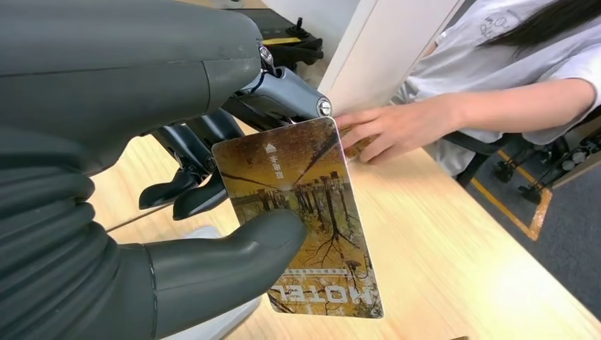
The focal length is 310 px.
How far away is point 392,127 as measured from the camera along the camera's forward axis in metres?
0.405
